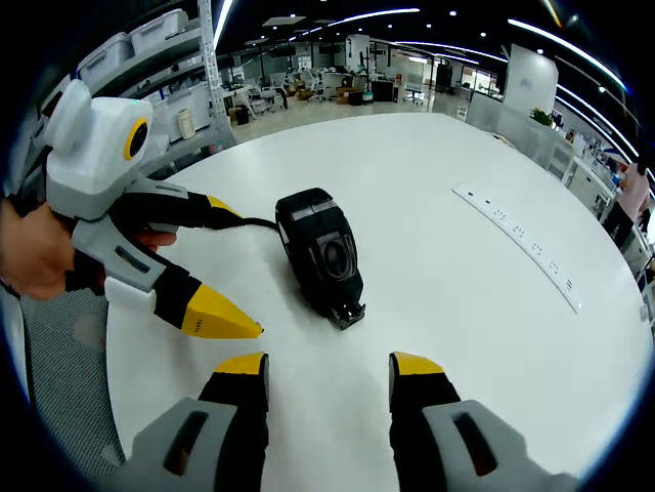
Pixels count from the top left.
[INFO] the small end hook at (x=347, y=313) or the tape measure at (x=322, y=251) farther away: the small end hook
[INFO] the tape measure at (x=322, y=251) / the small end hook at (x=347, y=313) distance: 0.058 m
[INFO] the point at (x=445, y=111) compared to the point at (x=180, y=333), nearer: the point at (x=180, y=333)
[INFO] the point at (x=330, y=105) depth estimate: 3.765 m
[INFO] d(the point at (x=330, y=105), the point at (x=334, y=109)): 0.489 m
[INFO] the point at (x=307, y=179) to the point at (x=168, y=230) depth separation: 0.175 m
